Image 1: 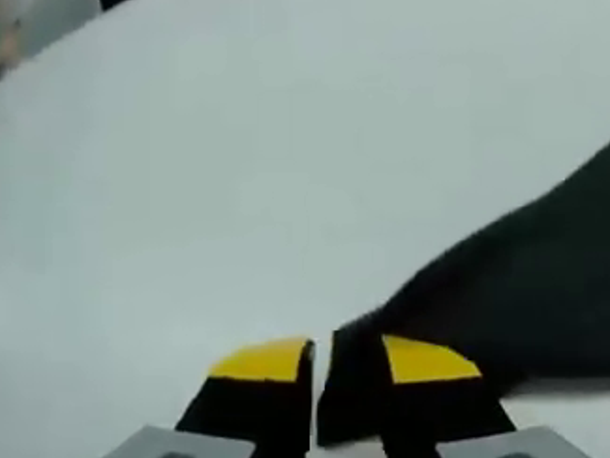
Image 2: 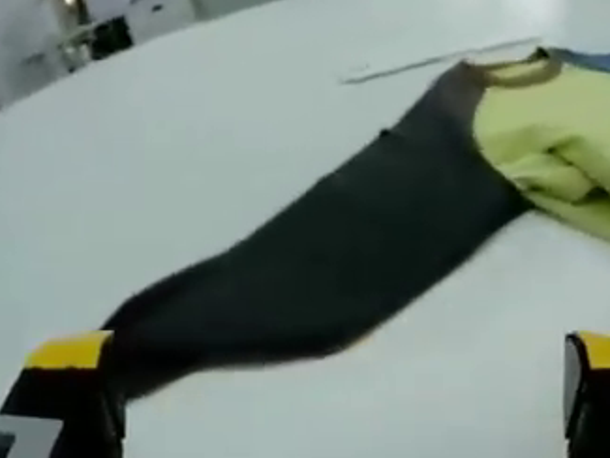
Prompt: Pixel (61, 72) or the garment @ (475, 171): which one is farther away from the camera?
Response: pixel (61, 72)

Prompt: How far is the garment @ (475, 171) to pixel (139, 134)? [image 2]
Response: 0.401 meters

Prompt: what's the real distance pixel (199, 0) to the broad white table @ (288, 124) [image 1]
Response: 0.473 meters

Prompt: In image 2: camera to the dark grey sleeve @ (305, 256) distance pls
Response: 0.258 meters

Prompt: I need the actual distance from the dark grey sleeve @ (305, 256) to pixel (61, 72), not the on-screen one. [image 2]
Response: 2.629 meters

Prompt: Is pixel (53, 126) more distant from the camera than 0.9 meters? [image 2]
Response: no

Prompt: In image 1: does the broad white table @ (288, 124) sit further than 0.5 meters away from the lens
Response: no

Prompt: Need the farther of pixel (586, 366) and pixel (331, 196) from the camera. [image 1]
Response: pixel (331, 196)

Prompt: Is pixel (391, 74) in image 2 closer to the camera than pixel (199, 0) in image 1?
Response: yes

